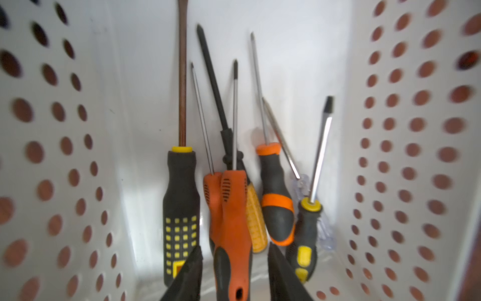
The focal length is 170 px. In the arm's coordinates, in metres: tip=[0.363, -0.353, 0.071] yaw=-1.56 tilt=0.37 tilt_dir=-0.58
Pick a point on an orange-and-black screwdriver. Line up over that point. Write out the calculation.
Orange-and-black screwdriver: at (234, 208)
Spot straight below the gripper: (231, 236)
Gap right in the image ≈ 0.004 m
Gap up in the image ≈ 0.014 m
Image right, in the arm's axes = (cos(yaw), sin(yaw)) = (cos(-1.56), sin(-1.56)) = (0.011, -1.000)
Image up, in the arm's axes = (-sin(yaw), cos(yaw)) = (1.000, 0.011)
Move = gap right × image right + gap up × image up = 0.004 × (0.011, -1.000) + 0.014 × (1.000, 0.011) = (0.014, -0.004) m
Target = tip + move = (0.363, -0.353) + (0.014, -0.004) = (0.377, -0.357) m
Distance to move = √(0.014² + (-0.004)²) = 0.015 m
Lined up already (within 0.02 m)? 0.015 < 0.02, so yes
